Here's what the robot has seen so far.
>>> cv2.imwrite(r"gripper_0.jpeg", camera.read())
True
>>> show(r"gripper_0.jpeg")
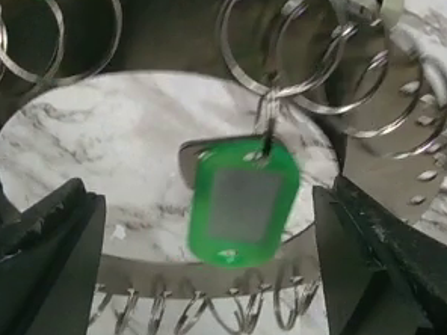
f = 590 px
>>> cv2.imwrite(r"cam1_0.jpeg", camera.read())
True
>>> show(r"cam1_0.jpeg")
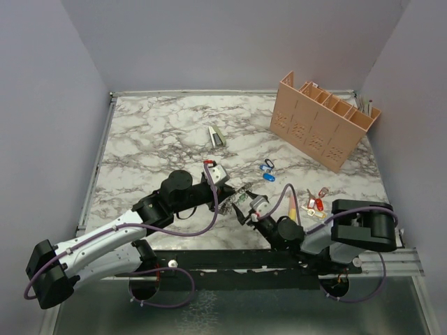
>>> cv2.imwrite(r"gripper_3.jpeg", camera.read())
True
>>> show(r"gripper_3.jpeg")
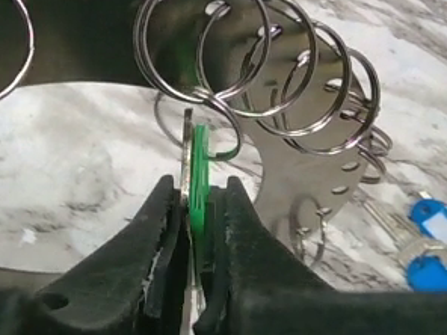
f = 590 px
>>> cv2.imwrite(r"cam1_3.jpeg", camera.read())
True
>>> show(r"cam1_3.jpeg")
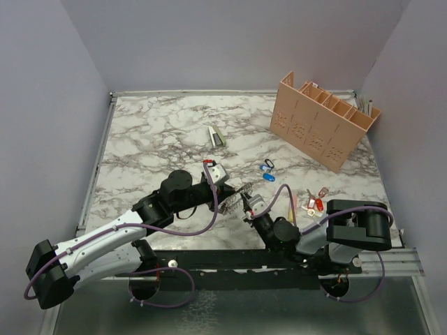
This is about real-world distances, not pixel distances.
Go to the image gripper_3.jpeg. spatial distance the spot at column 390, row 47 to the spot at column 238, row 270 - 38 centimeters
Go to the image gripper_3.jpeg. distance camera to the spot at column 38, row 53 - 10 centimeters
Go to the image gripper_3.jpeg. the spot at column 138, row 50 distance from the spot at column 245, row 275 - 4 centimeters
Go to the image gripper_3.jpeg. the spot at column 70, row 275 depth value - 9 centimeters
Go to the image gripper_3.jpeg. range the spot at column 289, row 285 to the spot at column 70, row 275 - 3 centimeters
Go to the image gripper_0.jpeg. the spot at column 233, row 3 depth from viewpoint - 10 centimeters
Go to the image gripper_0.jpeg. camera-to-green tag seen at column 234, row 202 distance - 13 centimeters
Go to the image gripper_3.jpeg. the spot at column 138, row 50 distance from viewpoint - 10 centimeters
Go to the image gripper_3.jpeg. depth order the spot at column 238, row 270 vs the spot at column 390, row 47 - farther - the spot at column 390, row 47
